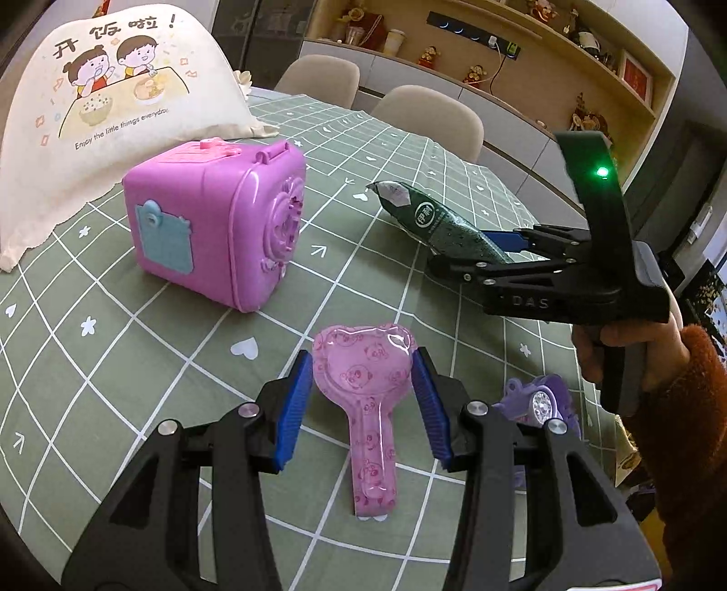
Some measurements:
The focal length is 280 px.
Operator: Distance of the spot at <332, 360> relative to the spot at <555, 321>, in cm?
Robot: About 12.3 centimeters
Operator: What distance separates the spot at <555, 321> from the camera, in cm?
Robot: About 12.7 centimeters
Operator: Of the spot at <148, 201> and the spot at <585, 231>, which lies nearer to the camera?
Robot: The spot at <148, 201>
